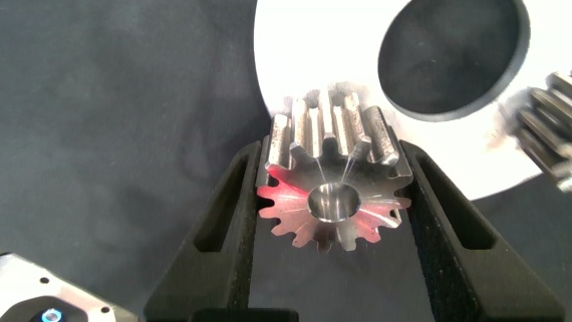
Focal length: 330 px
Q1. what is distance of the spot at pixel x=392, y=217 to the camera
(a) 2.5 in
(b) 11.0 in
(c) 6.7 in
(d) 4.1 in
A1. d

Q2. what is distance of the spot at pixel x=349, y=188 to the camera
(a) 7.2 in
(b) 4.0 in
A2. b

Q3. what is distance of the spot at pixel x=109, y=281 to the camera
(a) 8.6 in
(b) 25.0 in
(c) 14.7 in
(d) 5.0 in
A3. a

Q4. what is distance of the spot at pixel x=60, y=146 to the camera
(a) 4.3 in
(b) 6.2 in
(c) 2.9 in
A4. b

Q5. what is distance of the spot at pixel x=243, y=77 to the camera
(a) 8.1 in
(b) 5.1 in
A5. b

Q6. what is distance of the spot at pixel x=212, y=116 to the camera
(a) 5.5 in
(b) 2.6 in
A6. a

